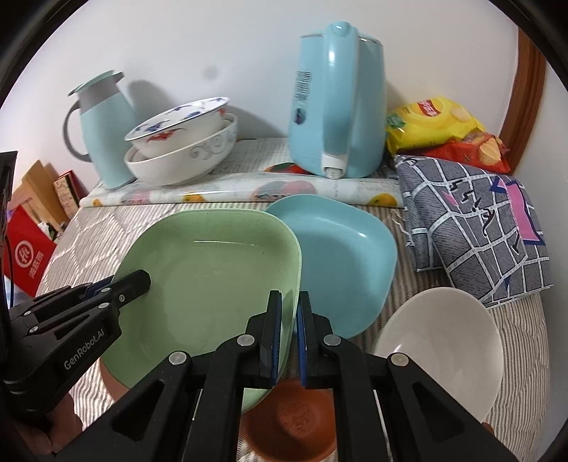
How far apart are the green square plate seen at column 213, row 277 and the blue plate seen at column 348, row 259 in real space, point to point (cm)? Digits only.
12.9

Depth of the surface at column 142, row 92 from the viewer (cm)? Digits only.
30.3

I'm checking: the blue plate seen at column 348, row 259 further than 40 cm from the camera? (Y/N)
N

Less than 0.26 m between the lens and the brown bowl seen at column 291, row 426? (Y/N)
Y

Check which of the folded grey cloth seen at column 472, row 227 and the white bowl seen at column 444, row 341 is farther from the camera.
folded grey cloth

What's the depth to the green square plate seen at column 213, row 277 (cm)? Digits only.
16.3

